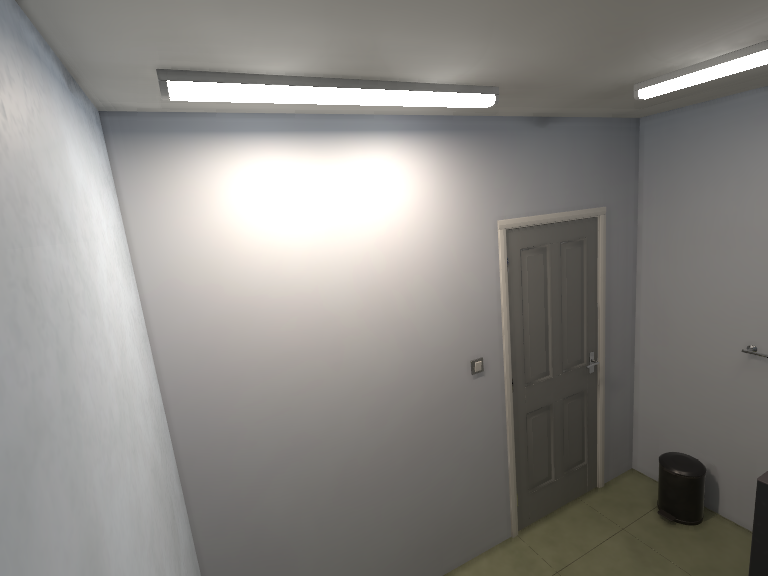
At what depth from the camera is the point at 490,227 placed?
2.192 metres

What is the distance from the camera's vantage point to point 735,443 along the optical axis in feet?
8.037

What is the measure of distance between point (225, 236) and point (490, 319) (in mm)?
1475

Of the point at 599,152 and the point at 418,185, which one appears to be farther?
the point at 599,152

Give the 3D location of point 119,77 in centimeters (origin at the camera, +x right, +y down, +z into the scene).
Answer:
(-73.8, -58.7, 110.5)

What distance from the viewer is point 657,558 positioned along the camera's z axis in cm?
233.9

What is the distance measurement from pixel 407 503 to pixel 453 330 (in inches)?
38.86

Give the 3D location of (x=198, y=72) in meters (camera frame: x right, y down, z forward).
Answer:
(-0.521, -0.606, 1.114)

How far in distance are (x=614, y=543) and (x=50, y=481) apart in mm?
3022

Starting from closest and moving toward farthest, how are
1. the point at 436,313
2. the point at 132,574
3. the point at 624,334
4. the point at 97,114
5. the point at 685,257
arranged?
the point at 132,574 < the point at 97,114 < the point at 436,313 < the point at 685,257 < the point at 624,334

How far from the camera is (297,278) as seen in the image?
1.754 meters

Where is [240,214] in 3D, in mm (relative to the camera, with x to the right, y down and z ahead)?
(-586, -300, 1617)

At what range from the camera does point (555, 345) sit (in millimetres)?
2549

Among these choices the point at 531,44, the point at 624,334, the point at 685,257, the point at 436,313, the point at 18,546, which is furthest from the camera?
the point at 624,334

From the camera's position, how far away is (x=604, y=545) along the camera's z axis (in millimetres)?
2460

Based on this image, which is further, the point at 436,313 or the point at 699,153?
the point at 699,153

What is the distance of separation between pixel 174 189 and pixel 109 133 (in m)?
0.265

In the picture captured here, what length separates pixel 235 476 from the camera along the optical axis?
5.726 feet

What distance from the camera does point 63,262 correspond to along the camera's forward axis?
707mm

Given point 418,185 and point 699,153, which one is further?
point 699,153

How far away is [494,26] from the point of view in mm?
1023

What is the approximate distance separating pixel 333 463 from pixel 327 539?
0.403 m

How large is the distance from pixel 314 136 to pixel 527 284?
1482mm
